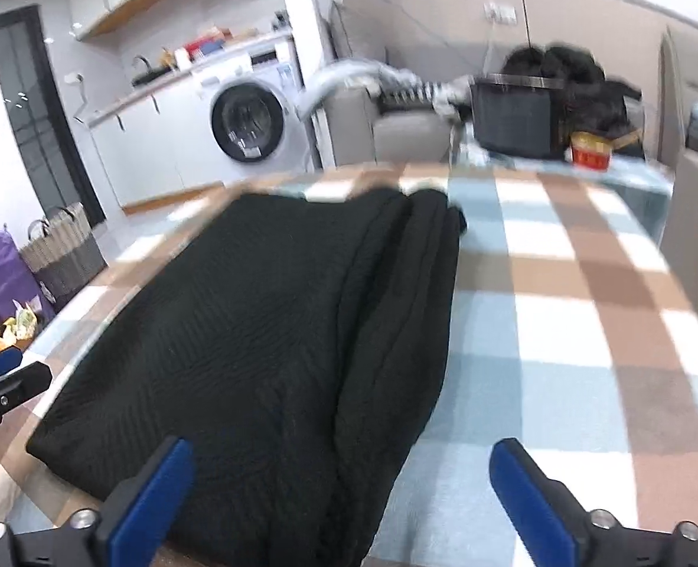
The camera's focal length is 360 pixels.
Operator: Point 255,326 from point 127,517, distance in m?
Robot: Looks like 0.187 meters.
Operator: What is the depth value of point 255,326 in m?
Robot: It's 0.244 meters away.
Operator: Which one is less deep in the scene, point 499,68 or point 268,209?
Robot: I'd say point 268,209.
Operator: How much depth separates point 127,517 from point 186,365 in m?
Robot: By about 0.164 meters.
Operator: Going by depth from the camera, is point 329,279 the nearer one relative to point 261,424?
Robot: No.
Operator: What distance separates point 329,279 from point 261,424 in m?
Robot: About 0.104 meters, straight-line.
